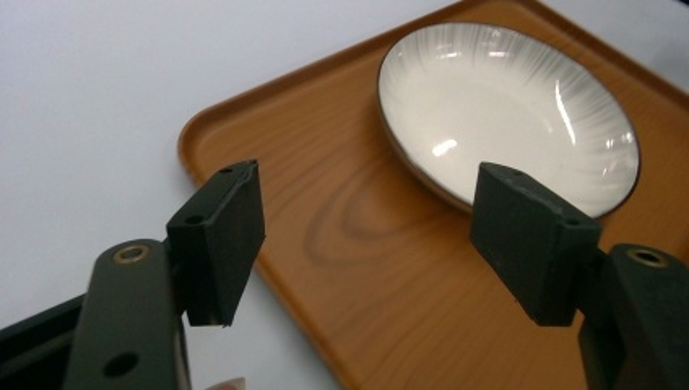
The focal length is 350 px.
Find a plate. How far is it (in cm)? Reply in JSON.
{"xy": [489, 99], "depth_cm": 28.1}
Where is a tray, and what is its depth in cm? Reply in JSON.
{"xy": [405, 311], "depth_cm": 19.0}
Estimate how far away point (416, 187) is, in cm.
23.3
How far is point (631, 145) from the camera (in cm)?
23.8
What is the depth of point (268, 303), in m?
0.182
